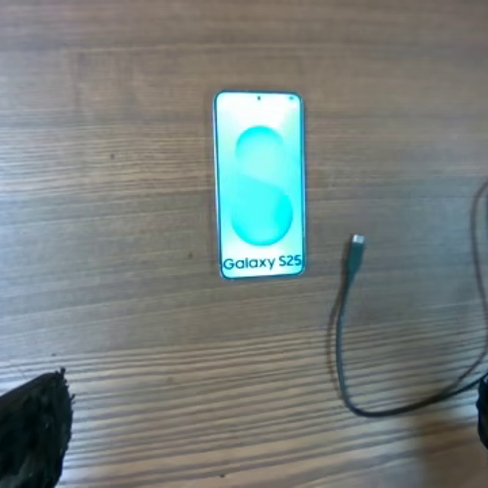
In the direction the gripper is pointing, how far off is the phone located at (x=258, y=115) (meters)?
Around 0.280 m.
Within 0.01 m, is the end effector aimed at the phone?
No.
